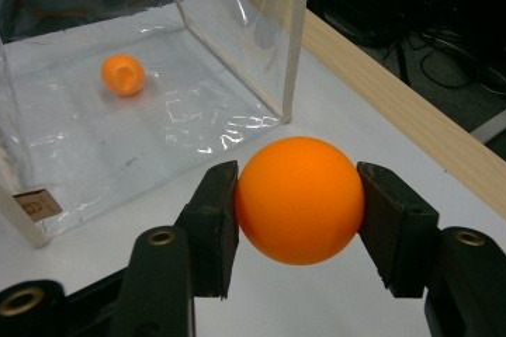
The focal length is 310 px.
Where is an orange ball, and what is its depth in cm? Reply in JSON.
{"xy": [298, 209], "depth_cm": 7.1}
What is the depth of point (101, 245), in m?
0.237
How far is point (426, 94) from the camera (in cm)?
136.3
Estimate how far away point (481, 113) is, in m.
1.332
